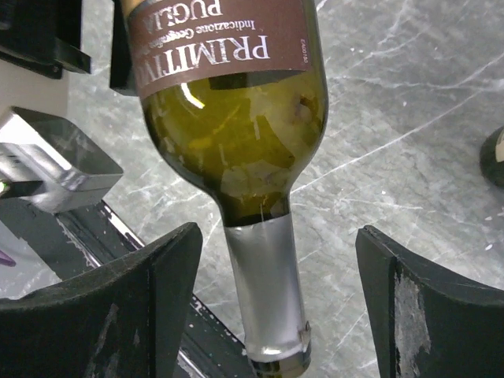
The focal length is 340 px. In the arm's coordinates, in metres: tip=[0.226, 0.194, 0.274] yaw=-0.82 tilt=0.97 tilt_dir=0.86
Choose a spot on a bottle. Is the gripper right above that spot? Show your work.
Bottle: at (231, 86)
Going straight down, the gripper lands at: (278, 230)
Offset right in the image ~ -0.007 m
Offset up in the image ~ 0.047 m
Image right, in the arm's axes = (cos(yaw), sin(yaw)) = (cos(-0.82), sin(-0.82)) = (0.682, -0.731)
Image up, in the arm's axes = (-sin(yaw), cos(yaw)) = (0.731, 0.682)
Move = offset right * image right + offset up * image up = -0.007 * (0.682, -0.731) + 0.047 * (0.731, 0.682) = (0.030, 0.037) m
New position = tip + move = (0.226, 0.194) + (0.030, 0.037) = (0.256, 0.231) m
Distance to move = sqrt(0.030**2 + 0.037**2) = 0.048 m
Lined up (within 0.02 m)? 0.048 >= 0.02, so no
